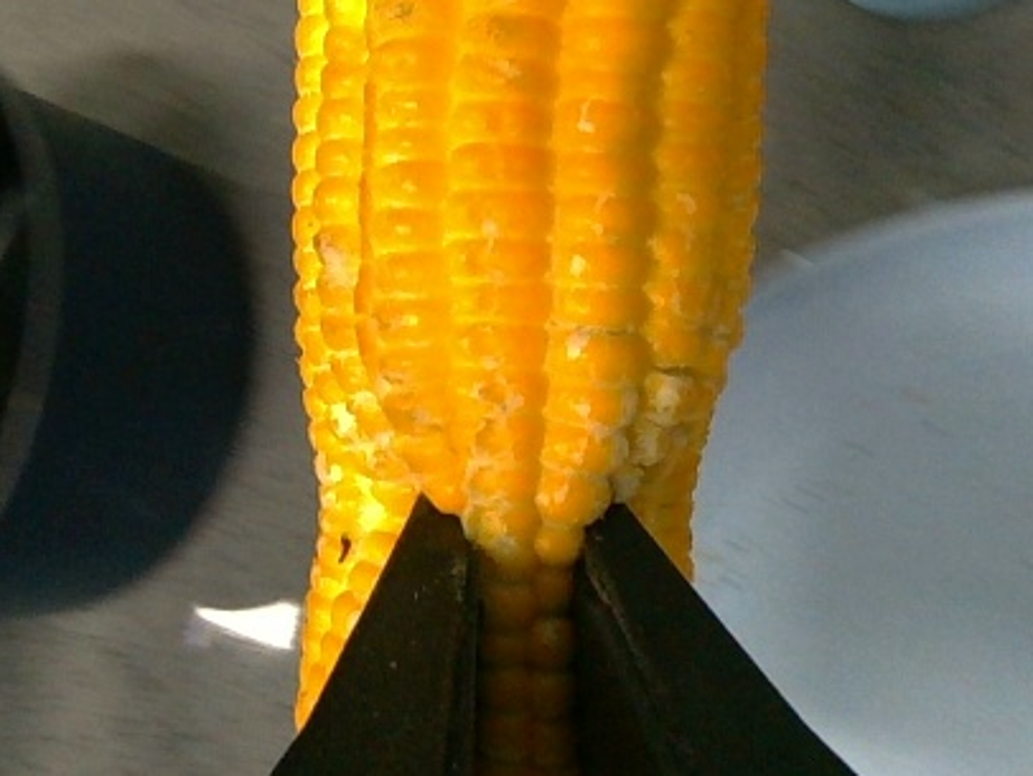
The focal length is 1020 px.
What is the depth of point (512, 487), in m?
0.086
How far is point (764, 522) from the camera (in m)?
0.216
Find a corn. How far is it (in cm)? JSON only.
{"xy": [530, 36], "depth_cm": 8.6}
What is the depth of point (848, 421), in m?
0.210
